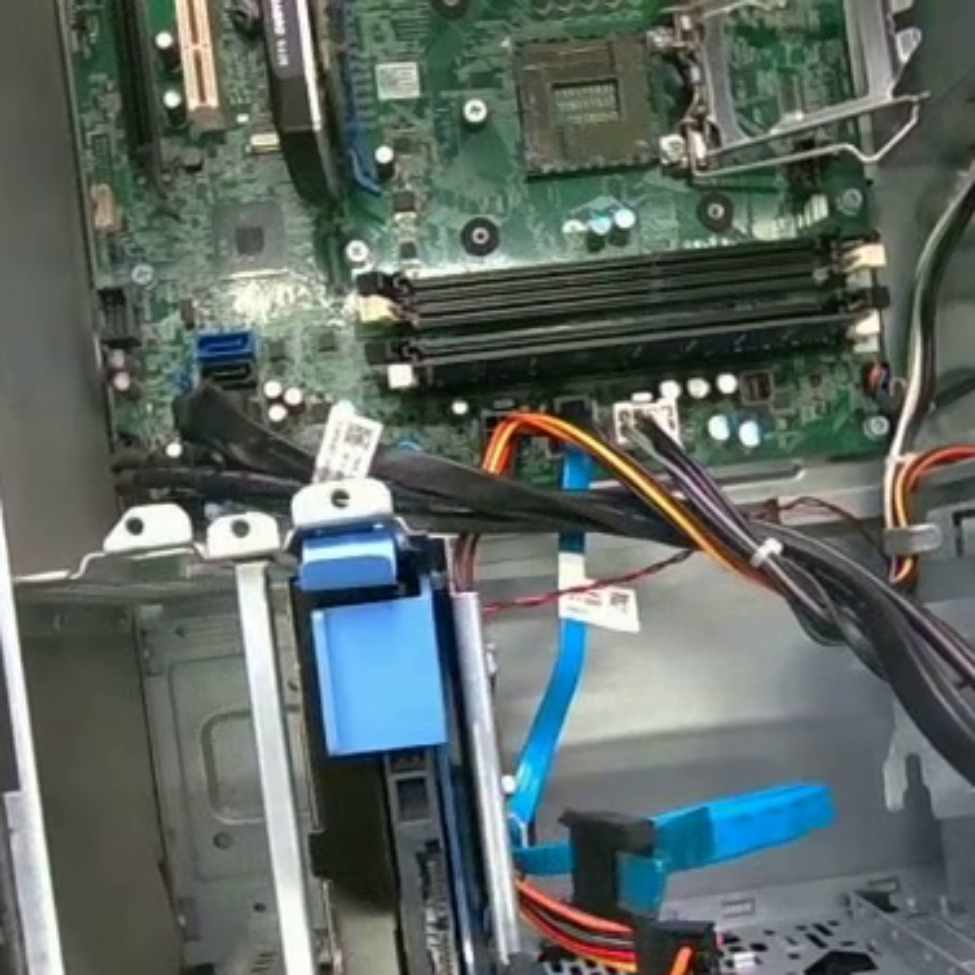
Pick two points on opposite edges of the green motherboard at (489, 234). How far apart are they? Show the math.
Physical size: about 24.3 cm
Endpoints: (91, 234), (872, 234)
Size in pixels = 872 - 91 = 781 px
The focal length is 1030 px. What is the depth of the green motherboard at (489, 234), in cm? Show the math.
Distance from the camera = focal length * physical size / size in pixels = 1030 * 24.3 / 781 = 32.0 cm
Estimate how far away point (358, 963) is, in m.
0.19
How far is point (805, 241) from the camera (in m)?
0.32
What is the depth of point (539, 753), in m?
0.27
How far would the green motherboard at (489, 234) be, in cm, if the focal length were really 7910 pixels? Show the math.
Distance from the camera = focal length * physical size / size in pixels = 7910 * 24.3 / 781 = 246.1 cm
